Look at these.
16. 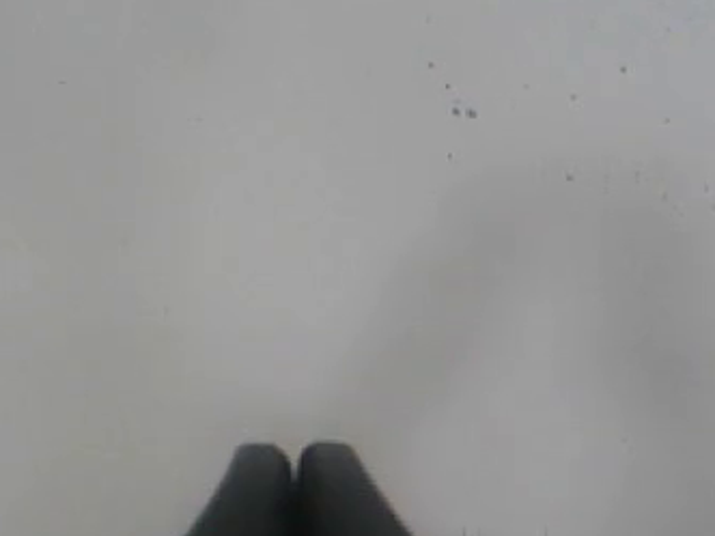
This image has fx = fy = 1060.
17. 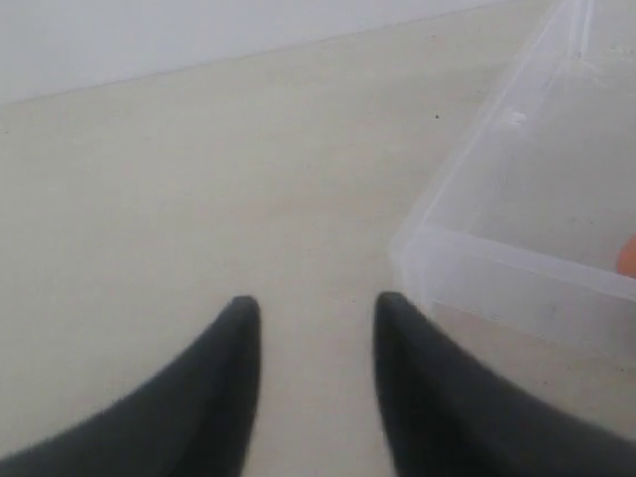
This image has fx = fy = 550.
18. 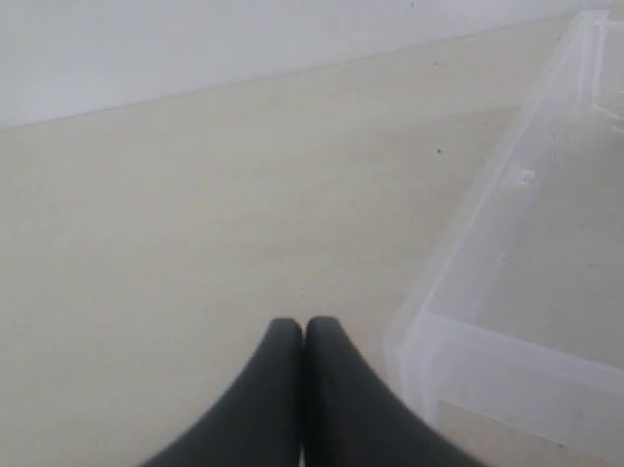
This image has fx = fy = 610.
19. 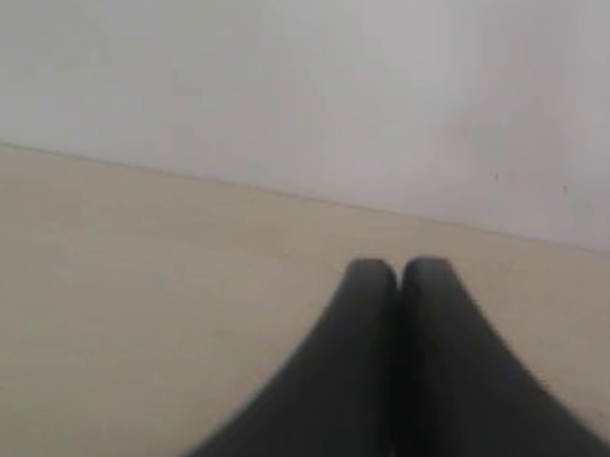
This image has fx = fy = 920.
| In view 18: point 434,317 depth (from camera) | 0.283 m. |
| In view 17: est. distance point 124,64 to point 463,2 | 0.381 m. |
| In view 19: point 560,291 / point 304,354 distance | 0.473 m. |
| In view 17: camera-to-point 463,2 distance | 0.585 m. |
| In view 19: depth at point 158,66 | 0.587 m. |
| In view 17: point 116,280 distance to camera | 0.377 m. |
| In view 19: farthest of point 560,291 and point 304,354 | Point 560,291. |
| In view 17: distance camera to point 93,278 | 0.384 m. |
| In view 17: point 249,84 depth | 0.568 m. |
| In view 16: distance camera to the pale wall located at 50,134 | 0.636 m. |
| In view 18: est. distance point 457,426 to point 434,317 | 0.049 m. |
